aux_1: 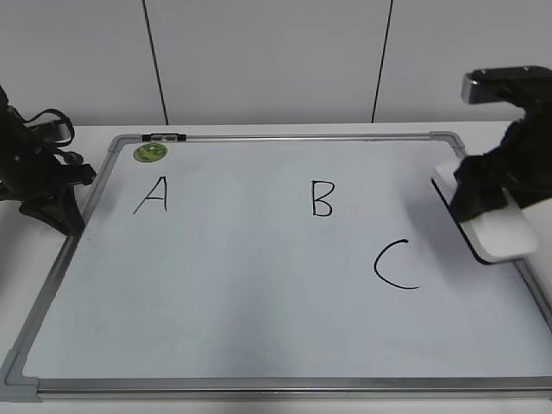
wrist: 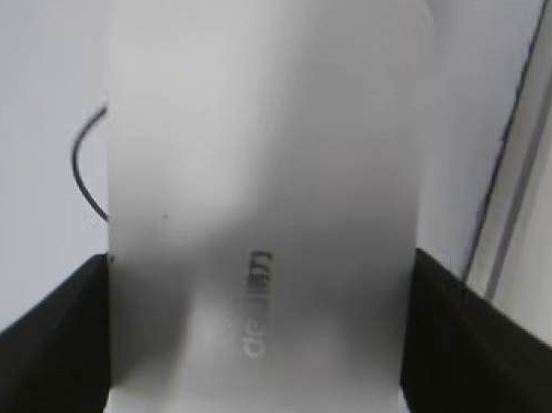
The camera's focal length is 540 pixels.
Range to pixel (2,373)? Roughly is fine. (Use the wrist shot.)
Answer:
Roughly 75 millimetres
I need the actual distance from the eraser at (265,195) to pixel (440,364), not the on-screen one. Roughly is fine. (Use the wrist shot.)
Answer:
Roughly 43 millimetres
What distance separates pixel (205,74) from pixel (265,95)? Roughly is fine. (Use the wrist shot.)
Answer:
Roughly 12 millimetres
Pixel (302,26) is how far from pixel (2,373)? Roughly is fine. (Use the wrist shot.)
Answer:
Roughly 75 millimetres
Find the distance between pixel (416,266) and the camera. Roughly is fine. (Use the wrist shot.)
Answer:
Roughly 109 millimetres
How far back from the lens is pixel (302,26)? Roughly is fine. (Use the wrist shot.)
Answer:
Roughly 100 millimetres
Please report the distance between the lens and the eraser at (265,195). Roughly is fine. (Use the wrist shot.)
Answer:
Roughly 105 millimetres
